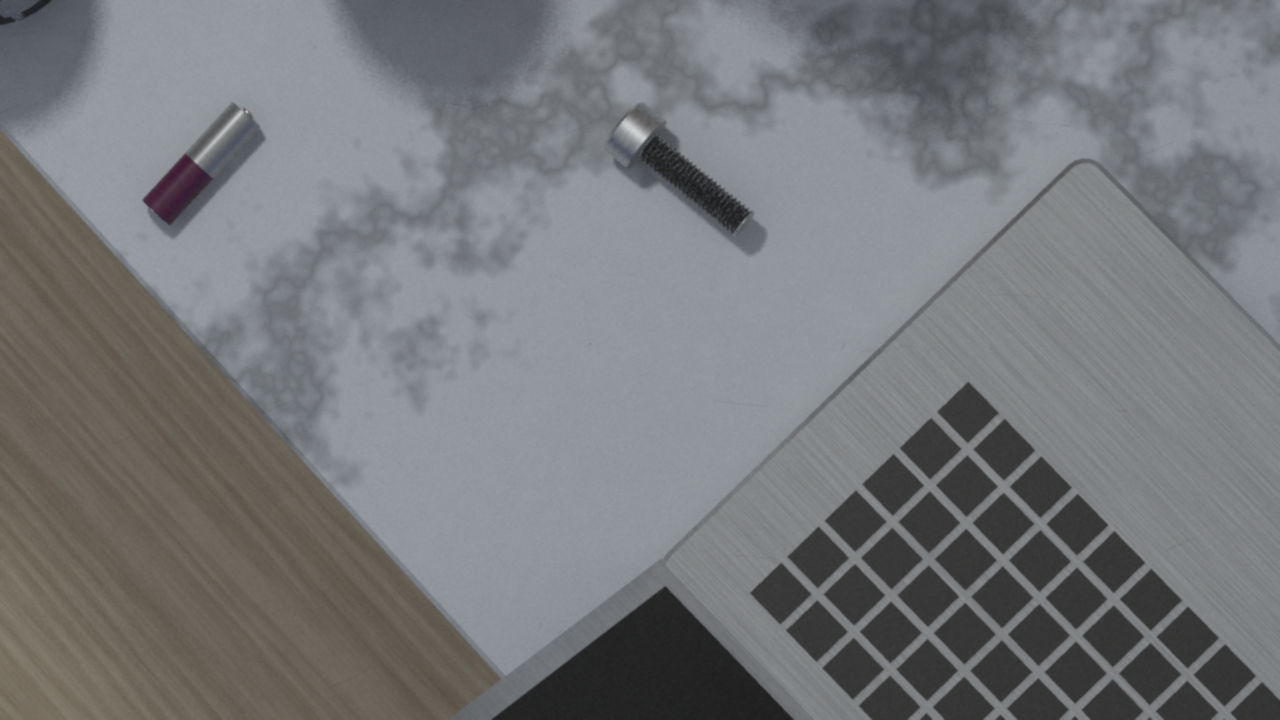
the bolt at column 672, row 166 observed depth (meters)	1.9
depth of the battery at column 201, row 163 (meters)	1.9
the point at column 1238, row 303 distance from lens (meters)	1.8
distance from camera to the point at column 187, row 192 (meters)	1.9
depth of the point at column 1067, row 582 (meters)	1.8
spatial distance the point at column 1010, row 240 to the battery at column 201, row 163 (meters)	0.3
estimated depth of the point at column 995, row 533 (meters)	1.8
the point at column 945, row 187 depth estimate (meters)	1.9
